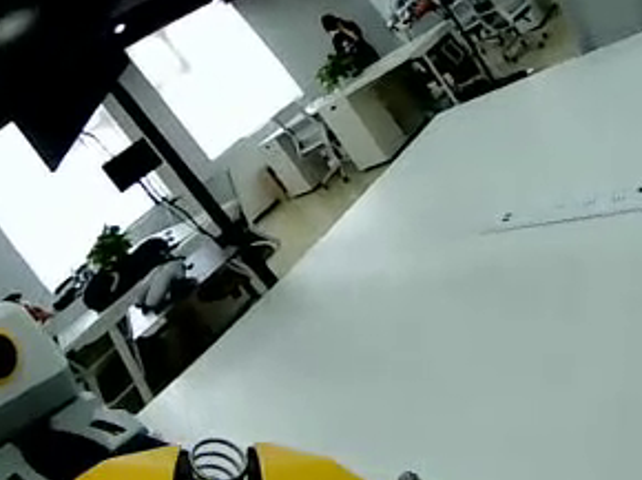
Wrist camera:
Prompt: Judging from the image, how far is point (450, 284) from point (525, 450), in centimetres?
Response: approximately 27.4 centimetres

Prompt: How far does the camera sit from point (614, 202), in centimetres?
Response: approximately 45.3 centimetres

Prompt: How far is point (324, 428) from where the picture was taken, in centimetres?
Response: approximately 45.9 centimetres

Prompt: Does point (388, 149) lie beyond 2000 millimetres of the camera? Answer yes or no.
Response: yes

